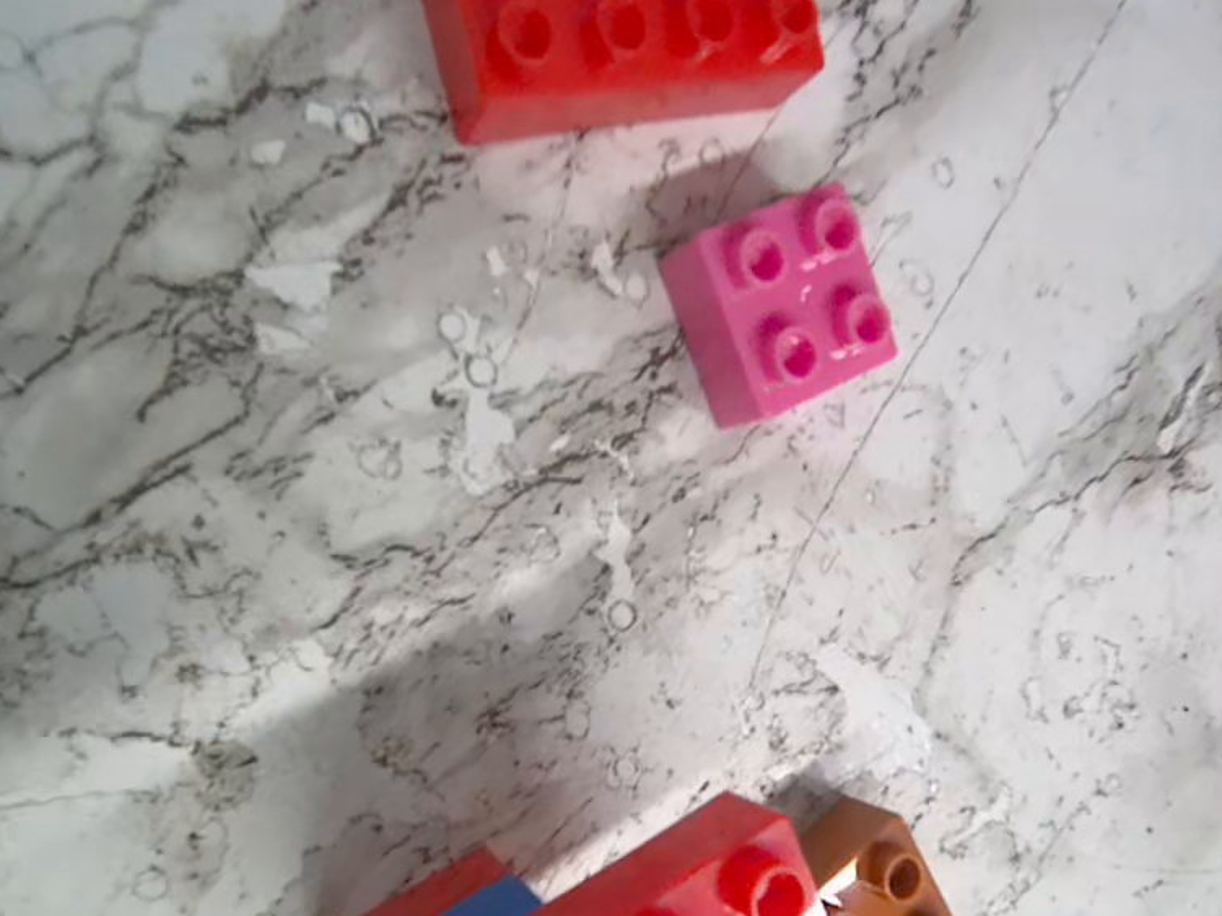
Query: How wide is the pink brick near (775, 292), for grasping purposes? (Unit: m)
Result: about 0.034 m
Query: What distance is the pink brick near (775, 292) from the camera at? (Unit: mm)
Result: about 184 mm
